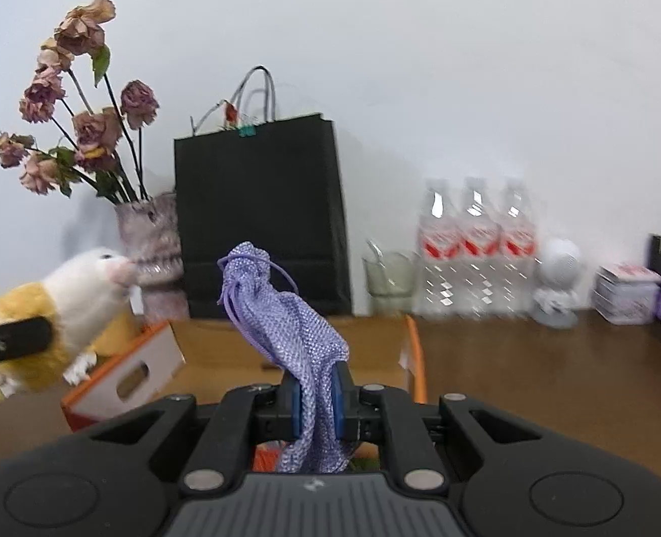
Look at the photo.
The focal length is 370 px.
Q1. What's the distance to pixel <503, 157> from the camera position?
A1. 20.9 inches.

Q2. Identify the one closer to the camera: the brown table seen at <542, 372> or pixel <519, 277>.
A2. The brown table seen at <542, 372>.

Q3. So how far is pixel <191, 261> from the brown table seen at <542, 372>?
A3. 20.8 inches.

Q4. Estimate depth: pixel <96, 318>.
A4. 7.4 inches.

